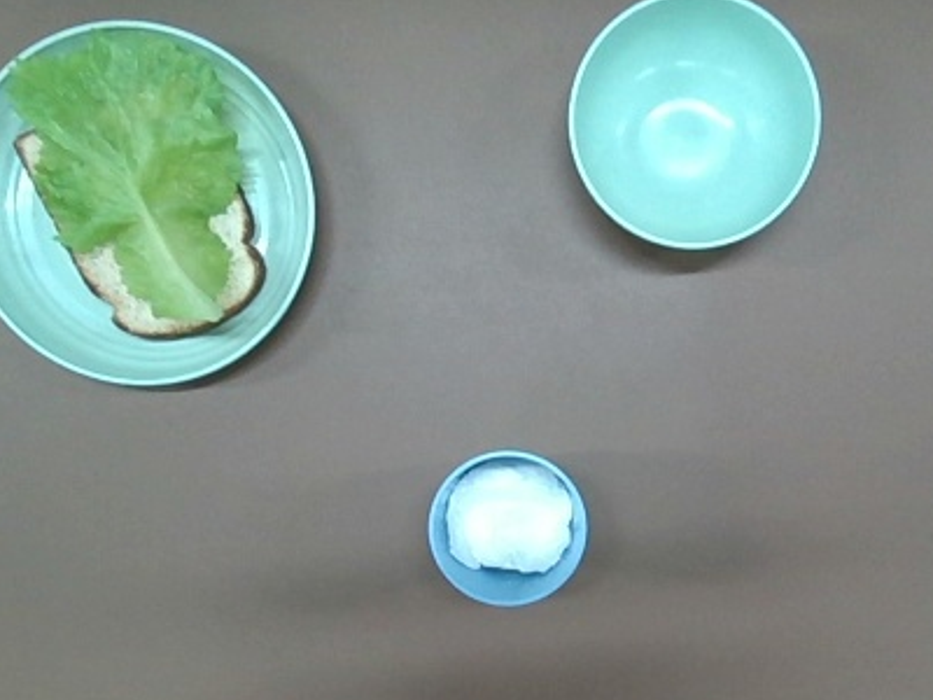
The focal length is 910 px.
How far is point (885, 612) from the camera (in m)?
0.568
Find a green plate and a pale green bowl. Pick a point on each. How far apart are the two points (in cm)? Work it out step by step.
Green plate: pixel (26, 276), depth: about 51.7 cm
Pale green bowl: pixel (693, 108), depth: about 52.0 cm
Difference across the image: about 39.7 cm
Depth difference = 52.0 - 51.7 = 0.3 cm
Distance = sqrt(difference across the image^2 + depth difference^2) = sqrt(39.7^2 + 0.3^2) = 39.7 cm
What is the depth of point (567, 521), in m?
0.504
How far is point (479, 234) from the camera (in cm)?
53.4
